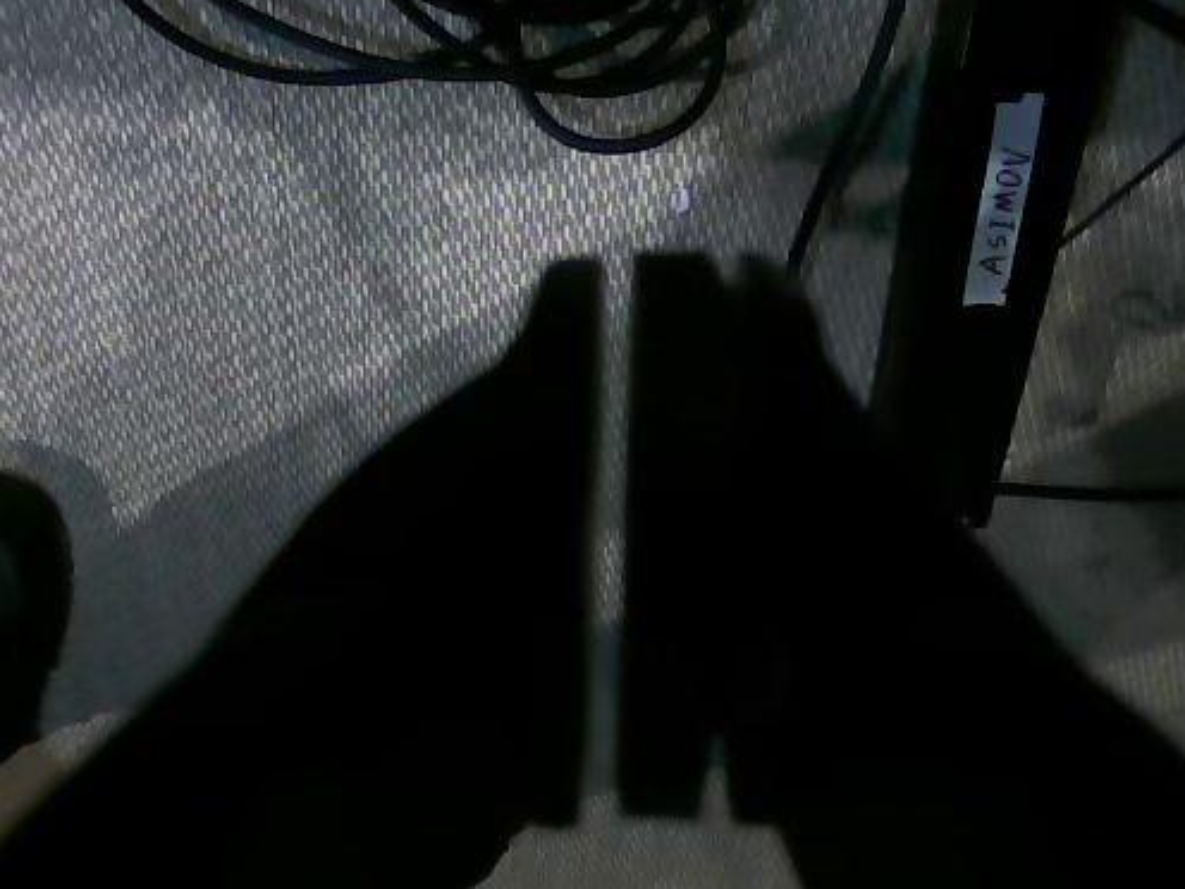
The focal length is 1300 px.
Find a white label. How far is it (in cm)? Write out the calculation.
Location: (1014, 142)
Endpoints: (984, 305), (1020, 98)
Span in pixels = √((1020 − 984)² + (305 − 98)²) = 210 px
Actual span ≈ 10.3 cm
Depth = focal length × actual span / span in pixels = 1300 × 10.3 / 210 = 63.8 cm
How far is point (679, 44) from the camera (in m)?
0.636
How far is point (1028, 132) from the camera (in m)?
0.605
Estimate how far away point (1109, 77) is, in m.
0.659
